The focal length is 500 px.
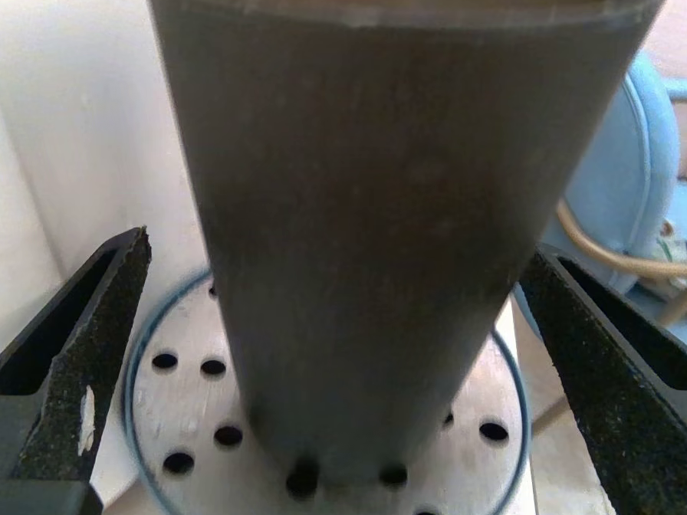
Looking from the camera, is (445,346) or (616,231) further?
(616,231)

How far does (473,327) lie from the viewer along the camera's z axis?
0.10 meters

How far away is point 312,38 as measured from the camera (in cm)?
5.0

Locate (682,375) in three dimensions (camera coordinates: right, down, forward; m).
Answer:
(0.056, 0.020, 0.089)

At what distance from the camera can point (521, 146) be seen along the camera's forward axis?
6.4 centimetres

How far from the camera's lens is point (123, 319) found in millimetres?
105

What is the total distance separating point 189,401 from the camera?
14.2cm

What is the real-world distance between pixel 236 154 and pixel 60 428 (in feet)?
0.17

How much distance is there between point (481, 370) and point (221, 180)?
122 millimetres

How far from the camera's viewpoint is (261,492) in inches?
4.95

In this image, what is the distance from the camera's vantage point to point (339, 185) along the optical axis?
62 mm

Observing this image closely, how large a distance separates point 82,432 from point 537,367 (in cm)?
120.3

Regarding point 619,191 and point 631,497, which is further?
point 619,191

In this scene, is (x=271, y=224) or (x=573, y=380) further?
(x=573, y=380)

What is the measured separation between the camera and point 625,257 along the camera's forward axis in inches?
24.20

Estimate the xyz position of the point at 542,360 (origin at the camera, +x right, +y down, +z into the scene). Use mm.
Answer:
(447, 235, 1180)

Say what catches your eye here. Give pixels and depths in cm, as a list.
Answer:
- cup (365, 214): 6.5 cm
